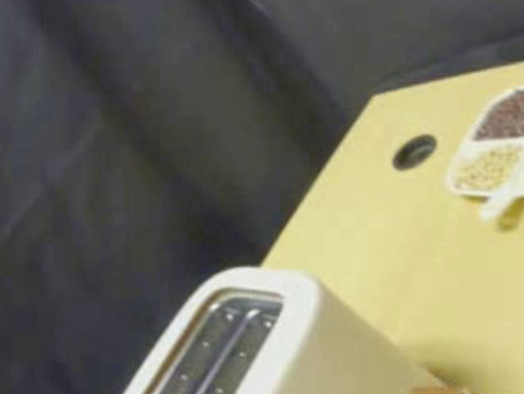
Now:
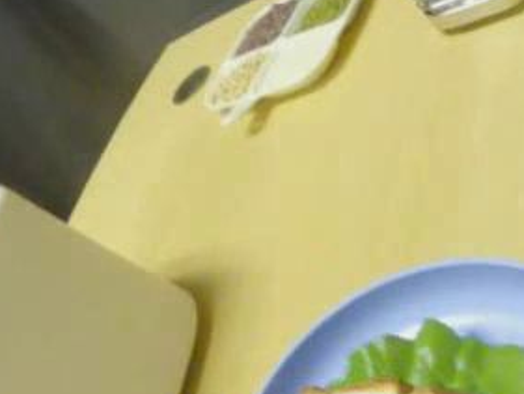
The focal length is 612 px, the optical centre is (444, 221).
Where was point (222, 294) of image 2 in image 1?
[478, 388]
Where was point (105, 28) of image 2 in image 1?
[310, 66]
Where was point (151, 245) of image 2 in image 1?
[385, 320]
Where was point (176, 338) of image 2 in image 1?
out of view
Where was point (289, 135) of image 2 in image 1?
out of view
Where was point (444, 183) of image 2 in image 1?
out of view
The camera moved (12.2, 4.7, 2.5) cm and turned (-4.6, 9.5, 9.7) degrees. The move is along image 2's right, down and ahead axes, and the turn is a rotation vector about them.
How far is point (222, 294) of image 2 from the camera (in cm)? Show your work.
In image 1: (478, 388)
Lens distortion: too large to triangulate
Depth by eye ≈ 37.6 cm
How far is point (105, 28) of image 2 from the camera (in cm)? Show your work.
In image 1: (310, 66)
Lens distortion: too large to triangulate
Depth by eye ≈ 80.1 cm
